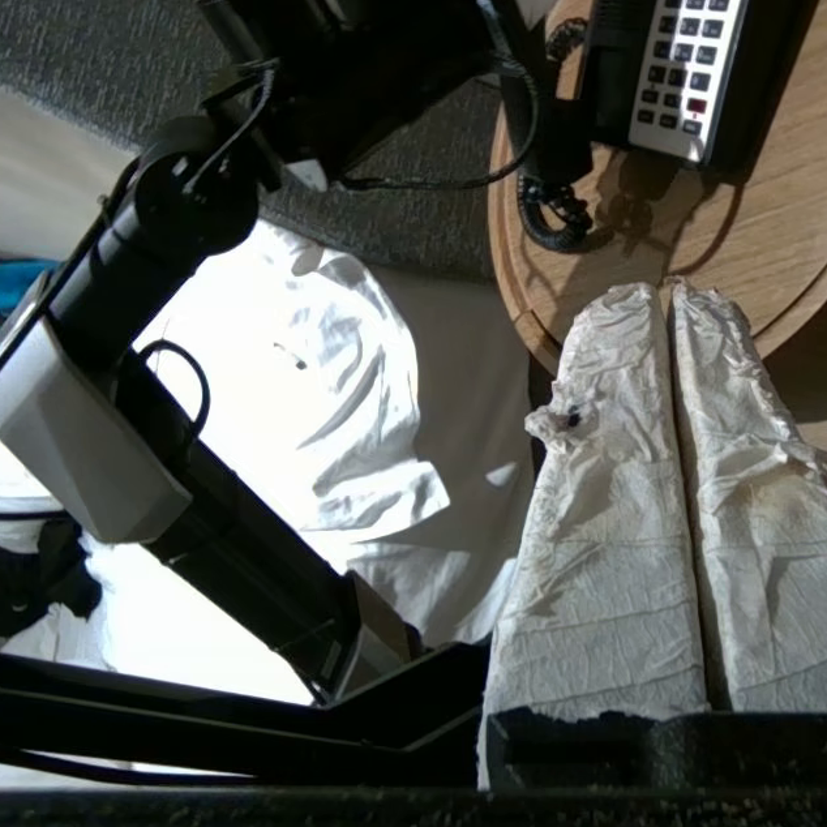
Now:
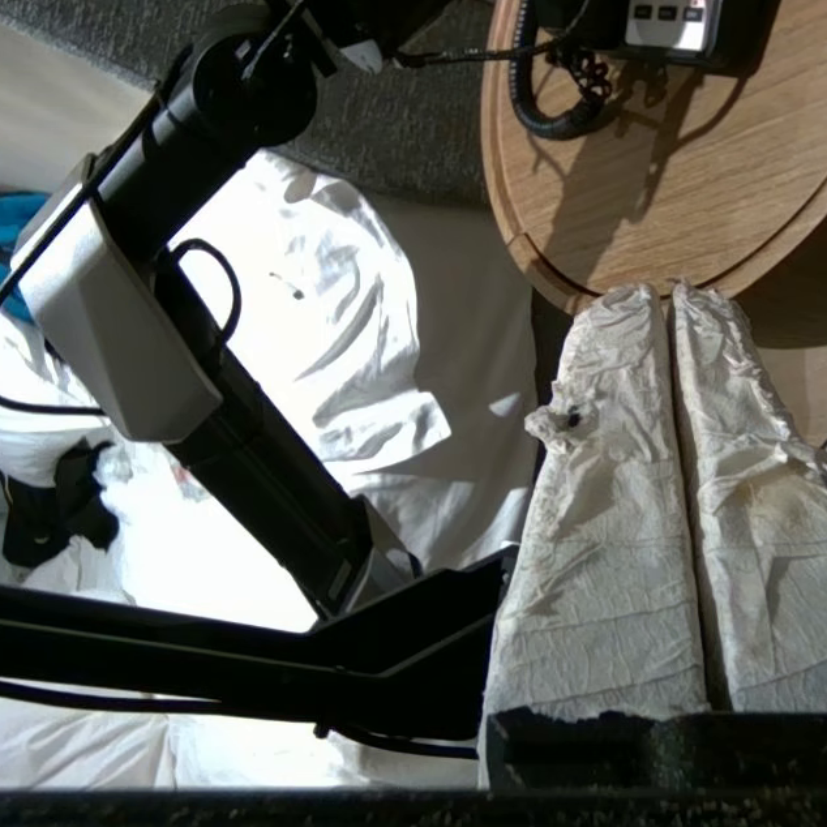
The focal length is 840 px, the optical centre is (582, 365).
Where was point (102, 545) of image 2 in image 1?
[83, 614]
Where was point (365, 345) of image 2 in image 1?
[366, 414]
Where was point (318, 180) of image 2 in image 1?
[325, 254]
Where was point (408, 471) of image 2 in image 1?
[406, 540]
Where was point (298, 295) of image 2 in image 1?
[300, 365]
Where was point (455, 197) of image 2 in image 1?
[457, 271]
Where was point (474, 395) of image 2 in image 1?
[472, 465]
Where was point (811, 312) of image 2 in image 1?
[810, 391]
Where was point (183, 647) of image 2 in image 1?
[216, 721]
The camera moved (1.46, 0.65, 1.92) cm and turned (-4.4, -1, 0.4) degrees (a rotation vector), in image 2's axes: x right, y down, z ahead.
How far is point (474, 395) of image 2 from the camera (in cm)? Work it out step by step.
Match in image 1: (472, 465)
Lens distortion: small
Corrected for the turn = (472, 465) rotated by (4.4, 1, -0.4) degrees = (488, 401)
Disparity in x = 488 - 474 = 14 px
Pixels from centre = 488 - 582 = -94 px
Depth = (focal length * move right - pixels from centre * move ahead) / disparity = (840 * 1.46 - (-94) * 1.92) / 14 = (1226.4 - (-180.48)) / 14 = 1406.88 / 14 = 100.5 cm
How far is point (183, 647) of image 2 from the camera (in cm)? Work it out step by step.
Match in image 1: (216, 721)
Lens distortion: small
Corrected for the turn = (216, 721) rotated by (4.4, 1, -0.4) degrees = (246, 647)
Disparity in x = 246 - 183 = 63 px
Pixels from centre = 246 - 582 = -336 px
Depth = (focal length * move right - pixels from centre * move ahead) / disparity = (840 * 1.46 - (-336) * 1.92) / 63 = (1226.4 - (-645.12)) / 63 = 1871.52 / 63 = 29.7 cm
